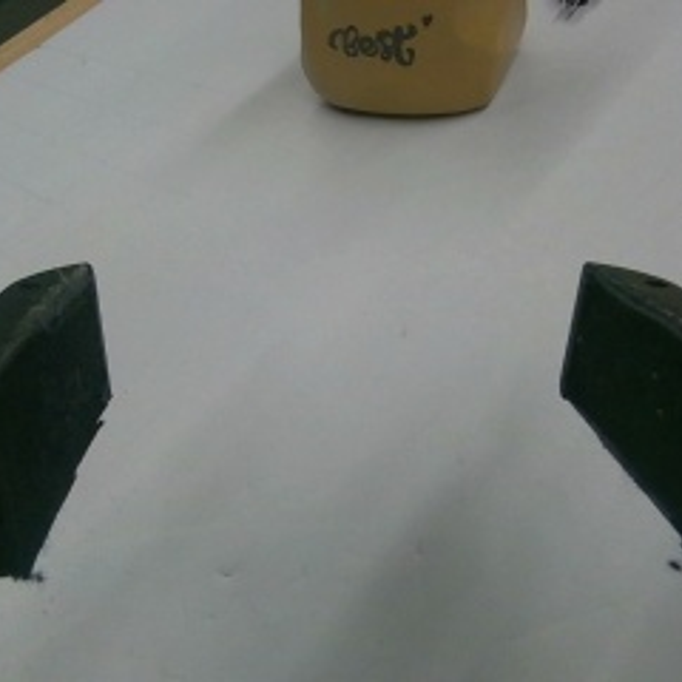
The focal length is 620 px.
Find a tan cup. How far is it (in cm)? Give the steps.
Position in the image: (407, 58)
Opposite edges: (302, 58), (512, 58)
Size in pixels = 512 - 302 = 210 px
True size ≈ 7.7 cm
Depth = focal length × true size / size in pixels = 620 × 7.7 / 210 = 22.7 cm
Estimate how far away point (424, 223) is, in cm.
19.8
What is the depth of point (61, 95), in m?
0.325
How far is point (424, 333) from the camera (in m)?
0.171
